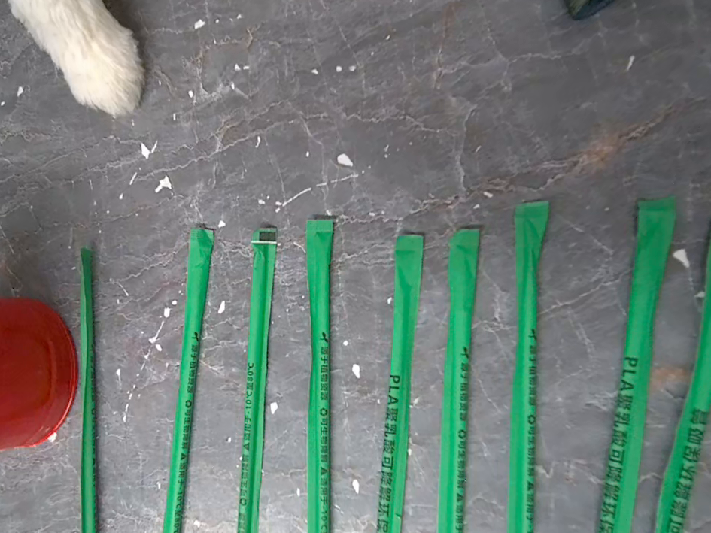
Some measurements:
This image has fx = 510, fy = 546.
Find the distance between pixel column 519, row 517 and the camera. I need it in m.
about 0.236 m
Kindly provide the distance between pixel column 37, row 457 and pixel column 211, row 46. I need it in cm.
about 26.3 cm
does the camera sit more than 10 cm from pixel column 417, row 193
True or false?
true
